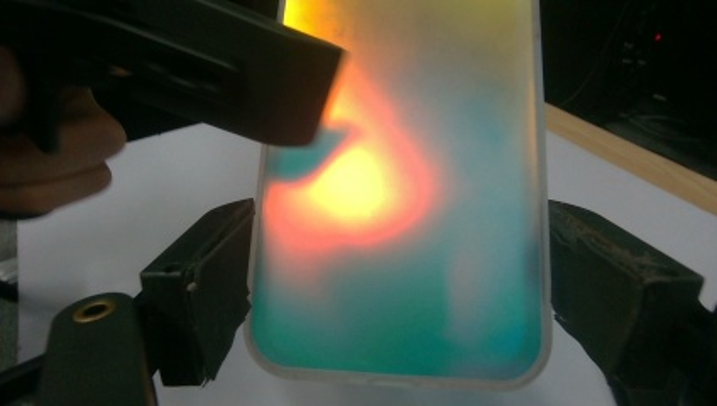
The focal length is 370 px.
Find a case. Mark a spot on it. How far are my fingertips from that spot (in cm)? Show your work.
Where the fingertips would meet: pixel (386, 223), depth ~ 11.2 cm
Case: pixel (398, 210), depth ~ 8.2 cm
Forward = object depth - fingertip depth = 8.2 - 11.2 = -3.0 cm
Right of the fingertips ~ 0.0 cm
Down from the fingertips ~ -0.5 cm
Total distance = sqrt(forward**2 + right**2 + down**2) = sqrt((-3.0)**2 + 0.0**2 + (-0.5)**2) = 3.0 cm
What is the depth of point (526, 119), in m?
0.08
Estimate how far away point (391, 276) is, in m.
0.08
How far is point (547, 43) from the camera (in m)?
1.38
